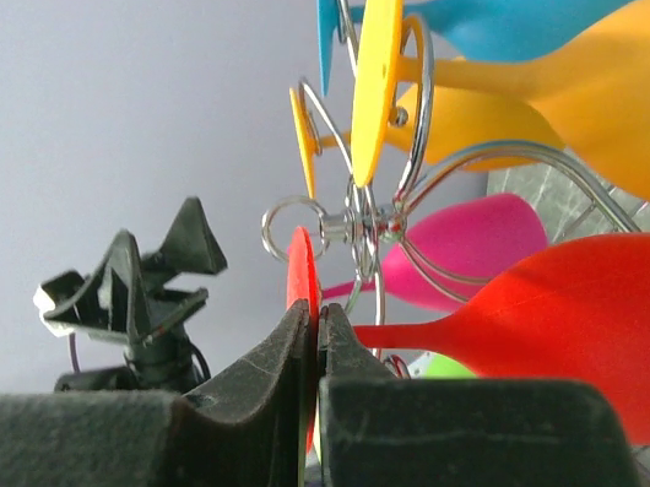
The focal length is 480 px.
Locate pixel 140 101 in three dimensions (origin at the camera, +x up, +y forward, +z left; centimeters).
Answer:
(18.9, 64.7, 24.5)

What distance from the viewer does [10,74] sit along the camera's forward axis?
61.2 cm

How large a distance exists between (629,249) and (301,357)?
5.09 inches

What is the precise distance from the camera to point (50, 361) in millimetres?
749

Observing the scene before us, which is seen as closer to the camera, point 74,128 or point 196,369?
point 196,369

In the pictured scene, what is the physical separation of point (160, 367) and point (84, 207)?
0.344m

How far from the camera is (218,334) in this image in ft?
2.556

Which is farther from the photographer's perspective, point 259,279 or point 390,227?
point 259,279

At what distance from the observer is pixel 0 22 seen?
0.593 m

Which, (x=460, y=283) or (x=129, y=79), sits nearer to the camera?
(x=460, y=283)

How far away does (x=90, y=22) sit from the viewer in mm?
609

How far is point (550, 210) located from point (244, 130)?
420 millimetres

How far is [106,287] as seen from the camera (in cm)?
38.1

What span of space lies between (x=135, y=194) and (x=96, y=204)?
0.055m

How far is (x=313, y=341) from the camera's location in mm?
118

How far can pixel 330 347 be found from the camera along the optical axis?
3.98 inches

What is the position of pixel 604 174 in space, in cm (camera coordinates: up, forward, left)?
(2.4, 16.4, -9.7)

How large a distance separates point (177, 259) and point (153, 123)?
0.275 metres

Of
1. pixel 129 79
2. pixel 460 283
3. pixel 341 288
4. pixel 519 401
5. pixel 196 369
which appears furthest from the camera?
pixel 129 79

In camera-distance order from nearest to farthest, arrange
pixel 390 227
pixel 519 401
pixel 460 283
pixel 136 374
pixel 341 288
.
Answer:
pixel 519 401 → pixel 390 227 → pixel 460 283 → pixel 341 288 → pixel 136 374

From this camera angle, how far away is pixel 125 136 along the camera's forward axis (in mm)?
658

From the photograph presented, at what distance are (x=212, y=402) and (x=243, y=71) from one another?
0.646 meters

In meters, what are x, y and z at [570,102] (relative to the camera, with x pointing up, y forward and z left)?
(0.044, 0.147, -0.076)
